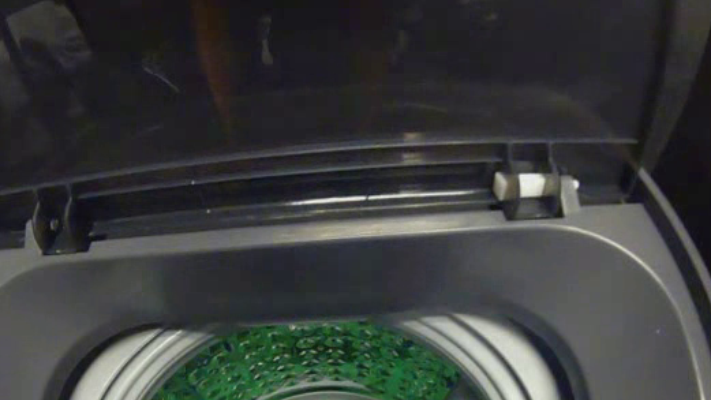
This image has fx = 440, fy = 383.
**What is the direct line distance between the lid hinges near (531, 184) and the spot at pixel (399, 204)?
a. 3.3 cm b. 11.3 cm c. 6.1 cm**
c.

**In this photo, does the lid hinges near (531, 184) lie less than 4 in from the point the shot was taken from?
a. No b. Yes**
a.

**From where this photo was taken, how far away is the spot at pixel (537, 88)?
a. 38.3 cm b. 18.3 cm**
b.

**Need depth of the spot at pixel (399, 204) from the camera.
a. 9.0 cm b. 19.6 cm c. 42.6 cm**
b.

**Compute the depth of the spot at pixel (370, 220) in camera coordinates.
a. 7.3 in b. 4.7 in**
a.

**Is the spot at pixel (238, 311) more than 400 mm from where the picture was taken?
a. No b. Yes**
a.

